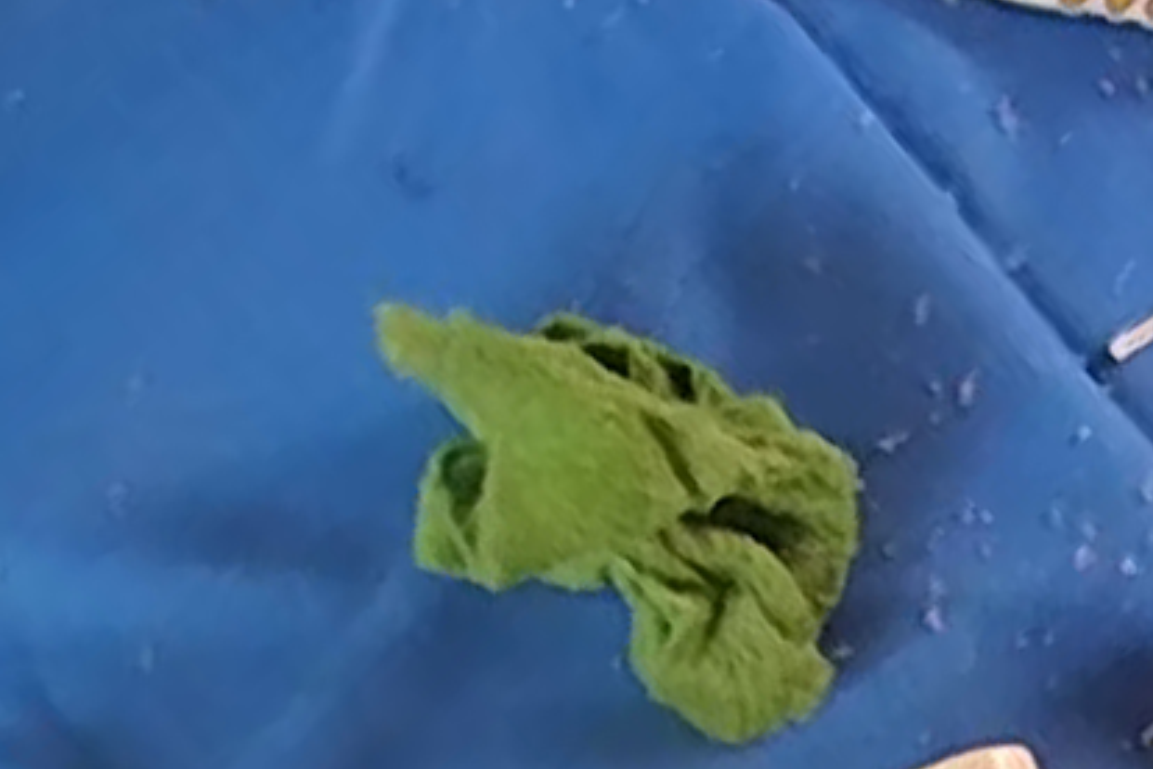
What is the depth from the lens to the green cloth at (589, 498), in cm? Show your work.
Opposite edges: (373, 325), (840, 605)
Actual size across the view: about 9.0 cm
Size in pixels = sqrt((840 - 373)^2 + (605 - 325)^2) = 545 px
Focal length: about 1920 px
Depth = focal length * actual size / size in pixels = 1920 * 9.0 / 545 = 31.7 cm
